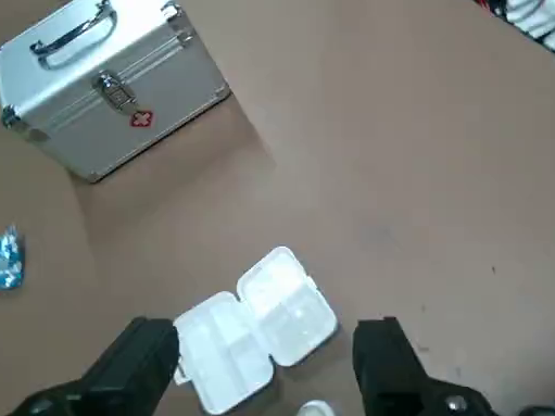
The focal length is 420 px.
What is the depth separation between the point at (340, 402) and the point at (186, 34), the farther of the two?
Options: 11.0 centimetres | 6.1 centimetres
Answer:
11.0 centimetres
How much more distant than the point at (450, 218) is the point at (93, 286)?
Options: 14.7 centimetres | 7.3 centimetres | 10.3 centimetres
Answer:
10.3 centimetres
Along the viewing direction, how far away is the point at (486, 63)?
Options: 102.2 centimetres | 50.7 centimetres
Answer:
50.7 centimetres
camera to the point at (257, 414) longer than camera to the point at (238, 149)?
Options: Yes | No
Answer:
No
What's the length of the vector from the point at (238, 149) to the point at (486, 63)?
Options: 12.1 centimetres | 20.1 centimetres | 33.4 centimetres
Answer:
33.4 centimetres
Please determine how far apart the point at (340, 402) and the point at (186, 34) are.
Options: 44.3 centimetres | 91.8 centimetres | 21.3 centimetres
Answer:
44.3 centimetres
